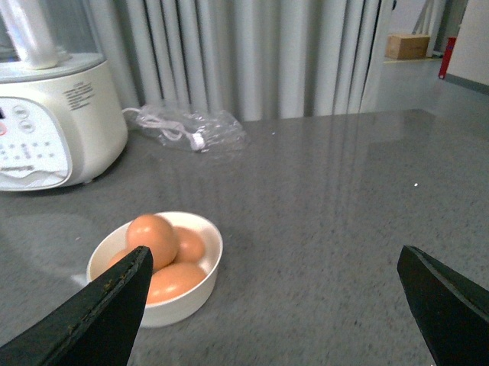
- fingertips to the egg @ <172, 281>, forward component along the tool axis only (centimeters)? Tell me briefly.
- 10.0 centimetres forward.
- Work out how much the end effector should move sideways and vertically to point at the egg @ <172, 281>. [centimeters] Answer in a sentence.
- You'd go 6.8 centimetres left and 12.2 centimetres down.
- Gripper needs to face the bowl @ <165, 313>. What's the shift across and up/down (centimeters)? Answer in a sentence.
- Move 7.2 centimetres left and 13.8 centimetres down to align with the bowl @ <165, 313>.
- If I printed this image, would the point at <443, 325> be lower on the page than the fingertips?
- Yes.
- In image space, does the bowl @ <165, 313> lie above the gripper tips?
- No.
